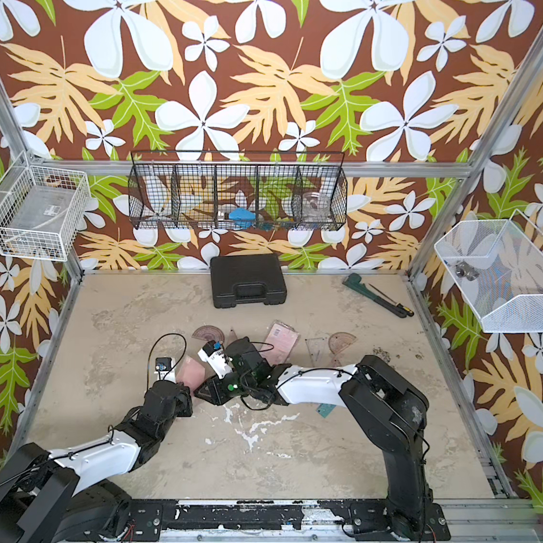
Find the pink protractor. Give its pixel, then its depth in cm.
(338, 341), 105.3 cm
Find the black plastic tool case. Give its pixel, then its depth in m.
(235, 278), 1.171 m
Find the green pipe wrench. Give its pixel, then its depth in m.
(353, 280), 1.195 m
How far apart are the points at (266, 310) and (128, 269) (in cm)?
52.5
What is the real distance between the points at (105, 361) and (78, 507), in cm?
50.6
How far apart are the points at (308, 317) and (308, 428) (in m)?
0.356
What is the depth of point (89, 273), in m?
1.249
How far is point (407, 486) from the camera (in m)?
0.590
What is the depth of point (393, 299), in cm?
115.8
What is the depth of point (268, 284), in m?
1.114
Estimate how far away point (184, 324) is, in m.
1.098
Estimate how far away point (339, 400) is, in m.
0.539
